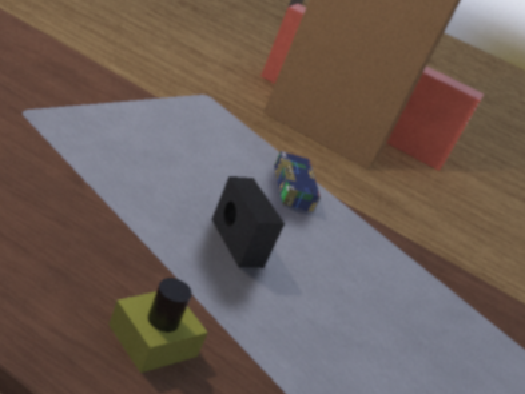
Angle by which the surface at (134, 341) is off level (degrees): 90
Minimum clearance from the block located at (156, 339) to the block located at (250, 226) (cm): 12.9
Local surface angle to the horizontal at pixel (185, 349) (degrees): 90
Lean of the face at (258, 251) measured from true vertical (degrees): 0
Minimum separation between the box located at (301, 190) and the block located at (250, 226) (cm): 9.5
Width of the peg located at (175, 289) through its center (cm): 3.0
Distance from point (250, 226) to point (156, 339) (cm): 20.6
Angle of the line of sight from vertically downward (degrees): 61
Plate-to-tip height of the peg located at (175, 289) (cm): 3.7
